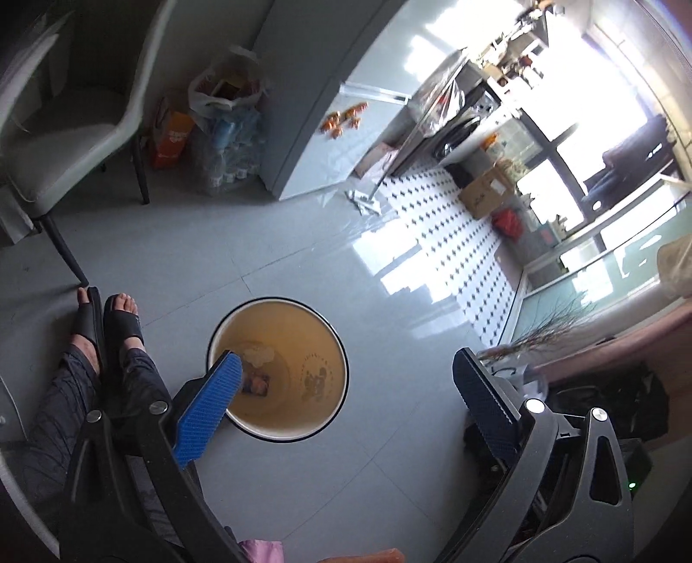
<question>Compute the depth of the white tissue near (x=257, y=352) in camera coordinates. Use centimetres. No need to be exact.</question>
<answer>59 cm.</answer>
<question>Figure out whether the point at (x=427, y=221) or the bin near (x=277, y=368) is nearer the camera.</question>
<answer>The bin near (x=277, y=368).</answer>
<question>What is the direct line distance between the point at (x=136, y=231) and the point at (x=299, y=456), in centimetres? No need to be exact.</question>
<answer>91 cm.</answer>
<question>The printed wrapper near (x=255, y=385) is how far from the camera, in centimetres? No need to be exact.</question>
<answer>55 cm.</answer>
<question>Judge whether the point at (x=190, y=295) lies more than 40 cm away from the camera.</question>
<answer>Yes.</answer>
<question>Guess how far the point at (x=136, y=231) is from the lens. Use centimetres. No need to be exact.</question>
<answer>70 cm.</answer>
